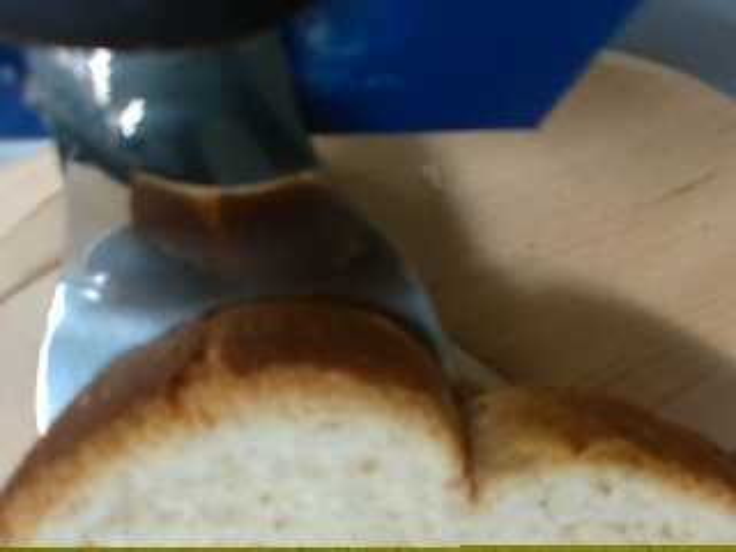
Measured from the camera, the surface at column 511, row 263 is 4.1 inches away.
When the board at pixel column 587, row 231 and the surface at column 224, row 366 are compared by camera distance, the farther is the board at pixel column 587, row 231.
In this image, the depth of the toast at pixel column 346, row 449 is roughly 2.7 inches.
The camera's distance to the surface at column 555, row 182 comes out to 4.0 inches.
